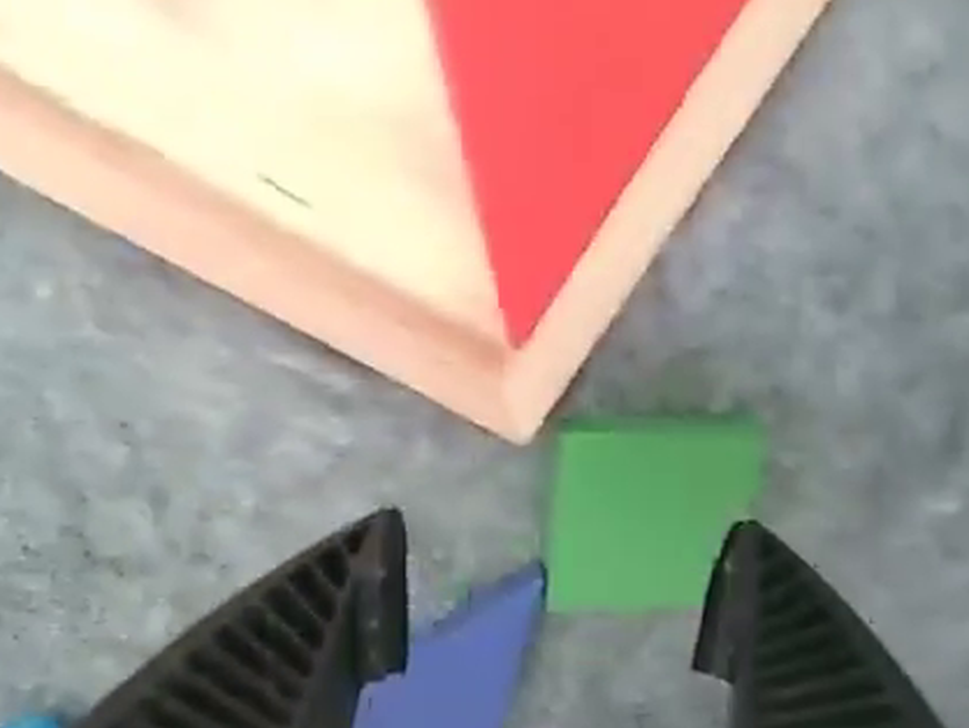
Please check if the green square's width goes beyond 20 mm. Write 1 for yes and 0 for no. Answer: 1
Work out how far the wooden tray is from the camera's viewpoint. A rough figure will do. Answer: 159 mm.
